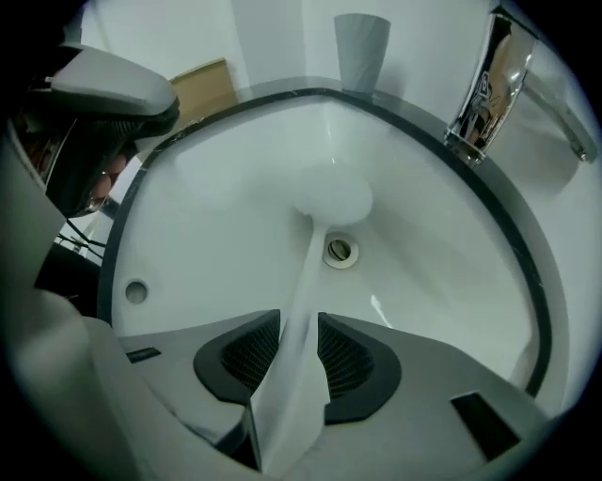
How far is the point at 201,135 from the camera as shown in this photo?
0.19 metres

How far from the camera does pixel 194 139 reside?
184mm
